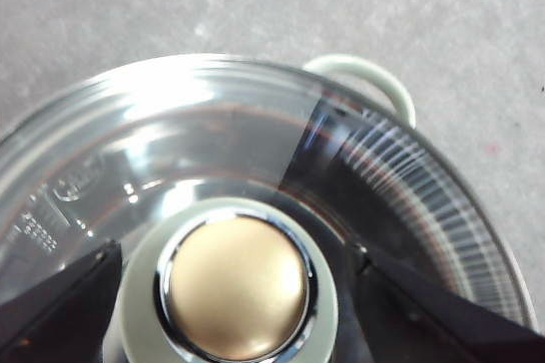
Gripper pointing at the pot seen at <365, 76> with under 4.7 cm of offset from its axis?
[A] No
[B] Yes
[A]
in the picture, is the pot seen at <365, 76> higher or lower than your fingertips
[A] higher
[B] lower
[A]
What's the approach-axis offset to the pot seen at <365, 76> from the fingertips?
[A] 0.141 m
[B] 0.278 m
[A]
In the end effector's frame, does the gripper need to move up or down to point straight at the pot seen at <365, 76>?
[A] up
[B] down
[A]
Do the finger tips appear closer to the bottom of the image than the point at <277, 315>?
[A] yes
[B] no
[B]
